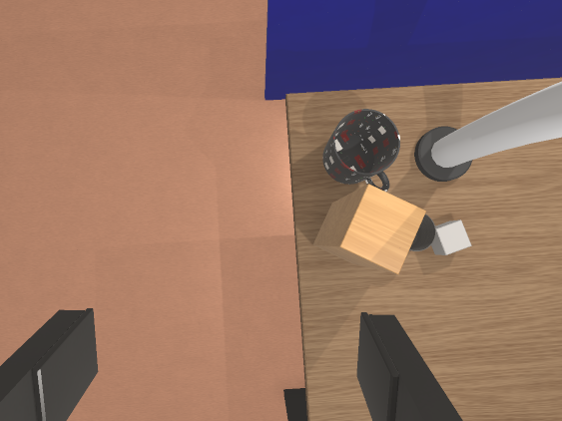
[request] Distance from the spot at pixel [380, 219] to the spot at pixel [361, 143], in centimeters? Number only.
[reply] 27.2
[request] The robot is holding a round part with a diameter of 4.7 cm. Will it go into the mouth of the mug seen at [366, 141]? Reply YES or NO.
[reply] YES
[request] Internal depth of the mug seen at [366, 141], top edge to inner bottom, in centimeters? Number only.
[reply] 11.5
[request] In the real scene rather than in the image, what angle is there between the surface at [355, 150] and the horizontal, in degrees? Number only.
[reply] 0
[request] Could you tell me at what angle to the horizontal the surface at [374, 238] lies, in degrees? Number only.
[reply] 0
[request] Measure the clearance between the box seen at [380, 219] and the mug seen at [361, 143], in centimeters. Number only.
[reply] 3.4
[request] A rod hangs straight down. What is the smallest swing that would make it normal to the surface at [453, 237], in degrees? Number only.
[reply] 0
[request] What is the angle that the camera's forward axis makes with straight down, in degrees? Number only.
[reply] 5
